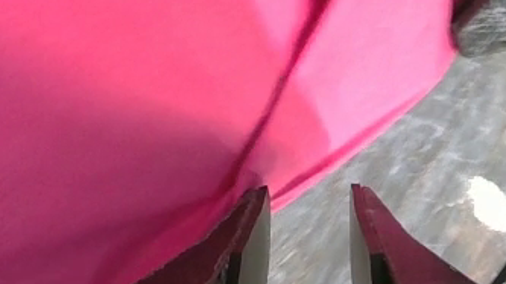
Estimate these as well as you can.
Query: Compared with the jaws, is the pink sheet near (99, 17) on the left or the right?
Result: Left.
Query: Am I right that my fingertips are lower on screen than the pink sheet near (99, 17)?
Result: Yes.
